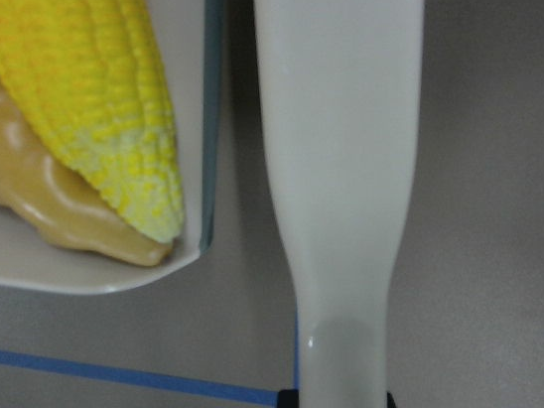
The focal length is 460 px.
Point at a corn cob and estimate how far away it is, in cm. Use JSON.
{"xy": [67, 40], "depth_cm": 14.4}
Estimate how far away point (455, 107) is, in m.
0.188
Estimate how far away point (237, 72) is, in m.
0.198
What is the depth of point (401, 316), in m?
0.222
